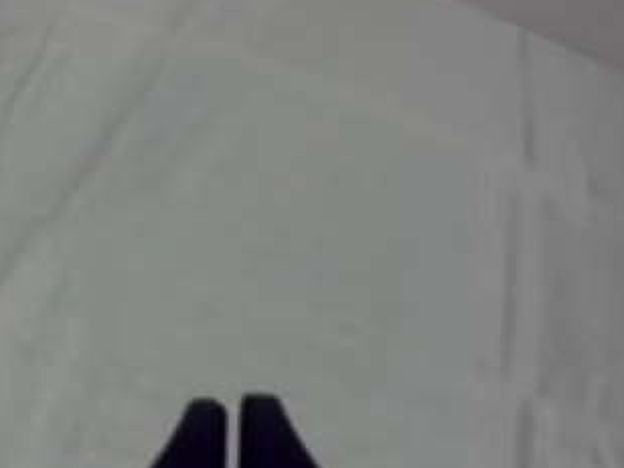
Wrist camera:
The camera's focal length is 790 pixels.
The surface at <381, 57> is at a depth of 51.8 cm.
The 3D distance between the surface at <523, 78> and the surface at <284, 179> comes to 24.4 cm.
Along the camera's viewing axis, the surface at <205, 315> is 33.5 cm out.
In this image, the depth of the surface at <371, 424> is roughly 31.9 cm.
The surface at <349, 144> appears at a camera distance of 44.4 cm.
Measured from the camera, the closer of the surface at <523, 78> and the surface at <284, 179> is the surface at <284, 179>.
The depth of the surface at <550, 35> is 61.8 cm.
